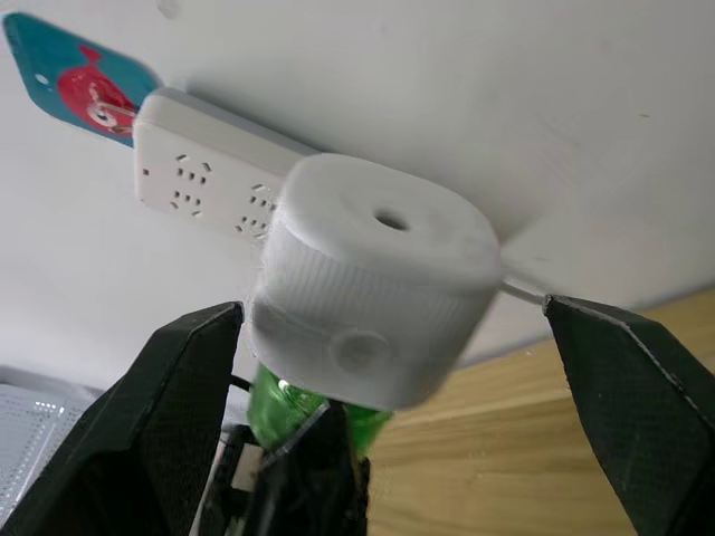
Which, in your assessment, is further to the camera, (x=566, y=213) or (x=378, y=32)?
(x=566, y=213)

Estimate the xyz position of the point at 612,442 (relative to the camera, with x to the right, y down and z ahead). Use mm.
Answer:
(46, 31, 77)

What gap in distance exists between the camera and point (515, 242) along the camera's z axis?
30.7 cm

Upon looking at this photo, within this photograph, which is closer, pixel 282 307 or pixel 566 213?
pixel 282 307

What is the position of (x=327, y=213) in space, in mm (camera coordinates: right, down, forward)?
(-6, -12, 91)

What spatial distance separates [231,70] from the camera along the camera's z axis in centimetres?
23.3

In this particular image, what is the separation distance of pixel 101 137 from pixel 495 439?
39.7cm

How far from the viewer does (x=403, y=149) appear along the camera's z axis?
0.253 metres

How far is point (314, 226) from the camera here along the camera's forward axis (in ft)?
0.290

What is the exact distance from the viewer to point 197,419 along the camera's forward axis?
0.075m

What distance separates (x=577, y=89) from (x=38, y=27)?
27.3cm

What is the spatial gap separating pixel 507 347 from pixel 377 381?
14.08 inches

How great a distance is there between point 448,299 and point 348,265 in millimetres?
22

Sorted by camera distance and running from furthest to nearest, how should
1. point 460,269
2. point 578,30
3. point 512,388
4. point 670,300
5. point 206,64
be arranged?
point 512,388 → point 670,300 → point 206,64 → point 578,30 → point 460,269

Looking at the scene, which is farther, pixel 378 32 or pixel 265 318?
pixel 378 32

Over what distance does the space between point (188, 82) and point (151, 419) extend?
0.233 meters

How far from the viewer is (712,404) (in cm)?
6.0

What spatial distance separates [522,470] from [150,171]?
0.347m

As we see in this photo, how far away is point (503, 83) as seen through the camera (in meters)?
0.205

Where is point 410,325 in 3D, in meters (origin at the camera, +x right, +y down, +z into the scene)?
(0.012, 0.012, 0.093)

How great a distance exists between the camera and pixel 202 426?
7.8 centimetres

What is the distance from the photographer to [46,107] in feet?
0.907

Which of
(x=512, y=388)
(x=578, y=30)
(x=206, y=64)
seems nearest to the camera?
(x=578, y=30)
